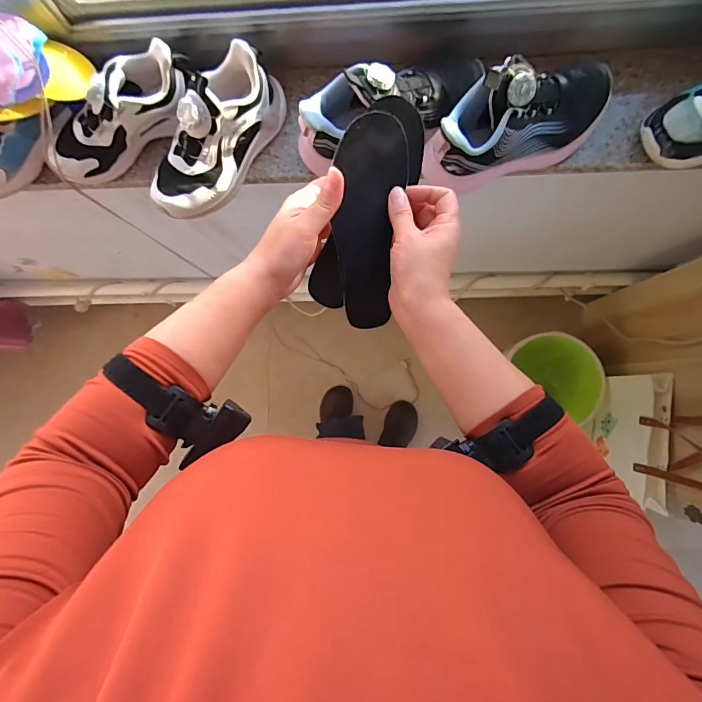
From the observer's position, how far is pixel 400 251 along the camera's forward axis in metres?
0.367

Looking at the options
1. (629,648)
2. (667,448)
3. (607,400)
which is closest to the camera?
(629,648)

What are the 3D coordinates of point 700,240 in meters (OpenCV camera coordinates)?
(0.674, -0.213, 0.809)

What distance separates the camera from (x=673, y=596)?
0.769 feet

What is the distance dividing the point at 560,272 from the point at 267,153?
862mm

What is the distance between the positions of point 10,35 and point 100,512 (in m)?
0.473

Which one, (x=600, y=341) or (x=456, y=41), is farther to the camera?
(x=600, y=341)

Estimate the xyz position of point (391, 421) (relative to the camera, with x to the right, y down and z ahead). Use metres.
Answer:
(0.127, 0.222, 1.329)

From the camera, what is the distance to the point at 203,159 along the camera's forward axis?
1.595 ft

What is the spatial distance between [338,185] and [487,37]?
329 mm

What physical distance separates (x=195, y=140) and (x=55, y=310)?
1226mm

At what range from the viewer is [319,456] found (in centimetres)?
25.4

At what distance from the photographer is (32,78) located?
43.2 centimetres

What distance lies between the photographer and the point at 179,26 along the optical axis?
490 millimetres

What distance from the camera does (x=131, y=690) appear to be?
0.141 metres

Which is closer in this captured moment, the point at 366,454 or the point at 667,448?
the point at 366,454

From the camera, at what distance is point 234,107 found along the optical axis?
463 mm

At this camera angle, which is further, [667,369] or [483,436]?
[667,369]

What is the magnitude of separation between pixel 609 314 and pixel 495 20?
884mm

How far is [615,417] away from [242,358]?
3.507 feet

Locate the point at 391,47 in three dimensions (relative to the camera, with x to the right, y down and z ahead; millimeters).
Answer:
(51, -377, 524)

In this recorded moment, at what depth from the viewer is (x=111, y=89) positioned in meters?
0.457

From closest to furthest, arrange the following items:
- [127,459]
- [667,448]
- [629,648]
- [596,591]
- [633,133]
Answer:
[629,648]
[596,591]
[127,459]
[633,133]
[667,448]
